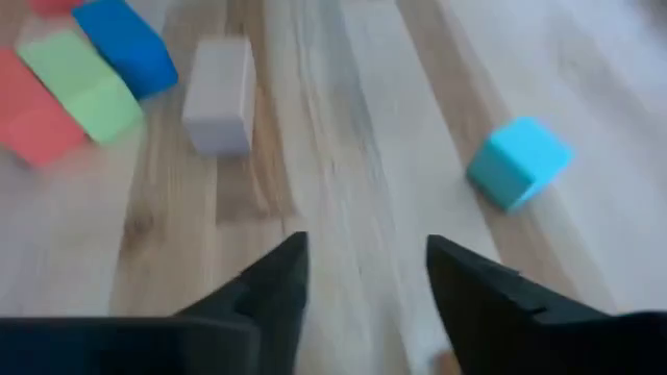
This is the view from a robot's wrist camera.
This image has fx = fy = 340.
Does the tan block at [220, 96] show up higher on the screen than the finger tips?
yes

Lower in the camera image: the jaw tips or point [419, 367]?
point [419, 367]

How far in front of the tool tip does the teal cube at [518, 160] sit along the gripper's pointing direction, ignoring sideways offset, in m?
approximately 0.052 m

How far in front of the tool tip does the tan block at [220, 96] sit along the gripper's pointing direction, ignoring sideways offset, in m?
approximately 0.079 m

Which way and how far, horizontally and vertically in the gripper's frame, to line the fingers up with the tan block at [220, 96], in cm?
7.0 cm to the left and 4.0 cm up

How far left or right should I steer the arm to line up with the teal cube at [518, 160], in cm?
7.0 cm to the right

